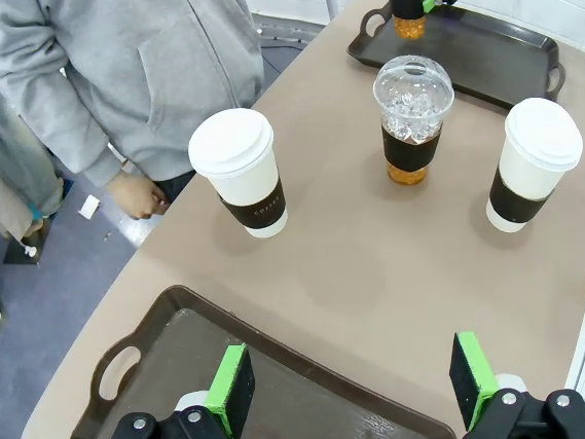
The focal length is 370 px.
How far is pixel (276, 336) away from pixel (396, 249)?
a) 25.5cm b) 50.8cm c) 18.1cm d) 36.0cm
c
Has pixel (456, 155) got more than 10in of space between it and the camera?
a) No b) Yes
b
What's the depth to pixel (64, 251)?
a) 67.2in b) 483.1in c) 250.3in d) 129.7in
a
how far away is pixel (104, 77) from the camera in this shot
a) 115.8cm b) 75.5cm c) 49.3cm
c
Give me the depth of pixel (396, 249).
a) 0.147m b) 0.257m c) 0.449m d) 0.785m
c
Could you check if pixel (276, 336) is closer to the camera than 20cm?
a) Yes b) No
b
